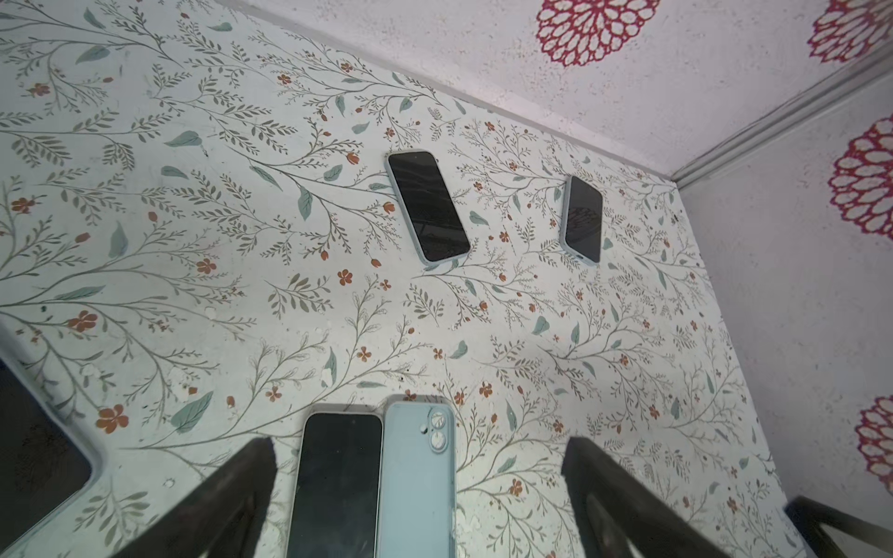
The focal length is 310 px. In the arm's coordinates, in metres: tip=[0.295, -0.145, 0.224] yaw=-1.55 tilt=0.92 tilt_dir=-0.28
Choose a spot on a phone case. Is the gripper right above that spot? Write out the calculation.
Phone case: pixel (416, 502)
Going straight down, the gripper lands at: (327, 432)
Offset right in the image ≈ 0.089 m
Offset up in the image ≈ -0.059 m
Image right, in the arm's axes = (cos(yaw), sin(yaw)) = (cos(-1.55), sin(-1.55)) = (0.021, -1.000)
Image up, in the arm's axes = (-sin(yaw), cos(yaw)) = (1.000, 0.021)
Move = offset right × image right + offset up × image up = 0.089 × (0.021, -1.000) + (-0.059) × (1.000, 0.021) = (-0.057, -0.090) m
Target = tip + move = (0.295, -0.145) + (-0.057, -0.090) = (0.238, -0.235) m
Length of the move = √((-0.057)² + (-0.090)²) = 0.107 m
Lined up (within 0.02 m)? 0.107 ≥ 0.02, so no
